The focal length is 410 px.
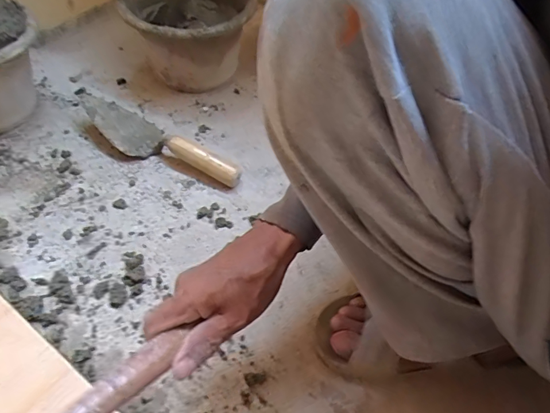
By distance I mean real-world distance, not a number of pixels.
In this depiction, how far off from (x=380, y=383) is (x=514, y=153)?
34.9 centimetres

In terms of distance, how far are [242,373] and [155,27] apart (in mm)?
542

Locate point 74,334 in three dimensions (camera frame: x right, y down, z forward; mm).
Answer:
(-242, 154, 502)

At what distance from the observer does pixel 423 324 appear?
381mm

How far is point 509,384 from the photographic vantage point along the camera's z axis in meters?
0.481

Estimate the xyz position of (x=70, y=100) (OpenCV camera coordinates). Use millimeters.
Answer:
(-400, -206, 811)

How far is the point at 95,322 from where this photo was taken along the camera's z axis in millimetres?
511

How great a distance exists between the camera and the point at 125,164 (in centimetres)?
69.1

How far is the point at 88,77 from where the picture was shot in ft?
2.830

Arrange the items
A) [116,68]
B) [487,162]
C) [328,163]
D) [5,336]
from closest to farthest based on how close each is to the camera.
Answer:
[487,162] → [328,163] → [5,336] → [116,68]

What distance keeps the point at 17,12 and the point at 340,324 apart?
2.386 ft

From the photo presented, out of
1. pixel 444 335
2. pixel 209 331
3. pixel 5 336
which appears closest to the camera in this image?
pixel 209 331

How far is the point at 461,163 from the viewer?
0.654 ft

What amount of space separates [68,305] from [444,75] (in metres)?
0.514

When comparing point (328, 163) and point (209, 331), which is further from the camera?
point (209, 331)

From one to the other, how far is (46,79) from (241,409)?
755mm

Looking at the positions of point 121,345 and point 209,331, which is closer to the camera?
point 209,331

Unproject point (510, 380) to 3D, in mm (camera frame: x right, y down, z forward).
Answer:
(274, 202, 483)

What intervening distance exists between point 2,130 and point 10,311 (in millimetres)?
399

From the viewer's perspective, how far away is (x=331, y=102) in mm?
195

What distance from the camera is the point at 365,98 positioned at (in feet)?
0.615

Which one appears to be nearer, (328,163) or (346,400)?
(328,163)

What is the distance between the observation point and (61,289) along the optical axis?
1.730 feet
